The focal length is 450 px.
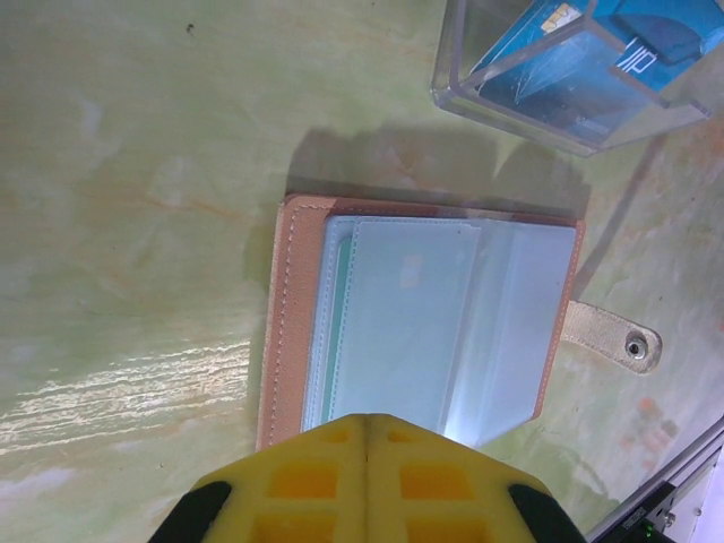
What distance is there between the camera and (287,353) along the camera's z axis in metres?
0.13

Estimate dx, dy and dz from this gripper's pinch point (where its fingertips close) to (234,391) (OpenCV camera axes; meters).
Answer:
(-0.037, 0.005, 0.031)

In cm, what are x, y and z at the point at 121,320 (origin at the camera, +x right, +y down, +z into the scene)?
(-5.6, 1.2, 10.3)

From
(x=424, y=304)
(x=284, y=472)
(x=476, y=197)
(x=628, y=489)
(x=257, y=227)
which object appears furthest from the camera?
(x=628, y=489)

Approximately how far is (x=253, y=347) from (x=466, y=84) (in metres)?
0.10

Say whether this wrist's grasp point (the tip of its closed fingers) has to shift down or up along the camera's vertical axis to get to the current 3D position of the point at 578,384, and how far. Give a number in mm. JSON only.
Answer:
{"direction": "down", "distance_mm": 39}

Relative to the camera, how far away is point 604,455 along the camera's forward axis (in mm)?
331

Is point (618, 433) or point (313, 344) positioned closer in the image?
point (313, 344)

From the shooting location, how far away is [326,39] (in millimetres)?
115

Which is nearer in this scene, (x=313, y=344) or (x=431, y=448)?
(x=431, y=448)

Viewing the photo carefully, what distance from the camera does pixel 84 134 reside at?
0.09m

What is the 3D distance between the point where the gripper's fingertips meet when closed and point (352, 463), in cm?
2.5

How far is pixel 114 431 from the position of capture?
0.355ft

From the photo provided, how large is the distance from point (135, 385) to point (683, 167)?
0.33 m

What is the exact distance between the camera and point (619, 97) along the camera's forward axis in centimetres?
15.8

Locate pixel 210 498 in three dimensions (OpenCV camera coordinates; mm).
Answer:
(-21, 31, 61)

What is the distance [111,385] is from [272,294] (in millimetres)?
44

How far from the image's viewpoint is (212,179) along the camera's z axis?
10.7 cm

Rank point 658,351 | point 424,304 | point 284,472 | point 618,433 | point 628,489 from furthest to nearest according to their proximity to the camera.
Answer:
1. point 628,489
2. point 618,433
3. point 658,351
4. point 424,304
5. point 284,472

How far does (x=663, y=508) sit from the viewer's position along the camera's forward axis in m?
0.46

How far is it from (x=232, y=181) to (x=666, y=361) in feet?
1.30

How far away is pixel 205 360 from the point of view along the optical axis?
11.8cm

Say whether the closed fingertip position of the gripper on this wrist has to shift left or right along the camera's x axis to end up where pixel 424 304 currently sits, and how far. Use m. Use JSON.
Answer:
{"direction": "right", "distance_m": 0.020}

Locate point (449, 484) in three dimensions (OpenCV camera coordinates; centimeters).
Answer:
(1.4, 3.5, 7.2)

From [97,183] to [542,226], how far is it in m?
0.16

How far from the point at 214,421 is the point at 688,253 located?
0.35 meters

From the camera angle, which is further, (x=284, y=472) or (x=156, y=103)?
(x=156, y=103)
